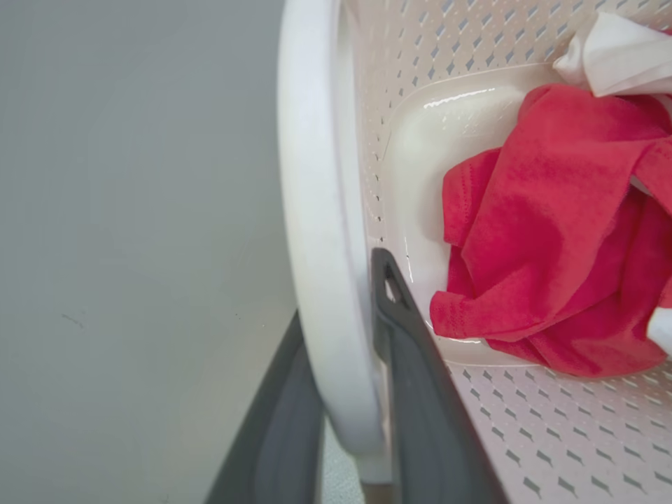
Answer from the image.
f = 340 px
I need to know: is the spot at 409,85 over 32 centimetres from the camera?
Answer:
nope
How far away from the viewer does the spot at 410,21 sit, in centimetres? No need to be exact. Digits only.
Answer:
14
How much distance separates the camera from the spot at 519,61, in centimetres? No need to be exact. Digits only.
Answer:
17
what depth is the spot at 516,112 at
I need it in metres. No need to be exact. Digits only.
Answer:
0.17
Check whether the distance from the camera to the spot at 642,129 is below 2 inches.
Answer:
nope
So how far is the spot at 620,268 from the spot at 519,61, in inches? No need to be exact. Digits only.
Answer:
4
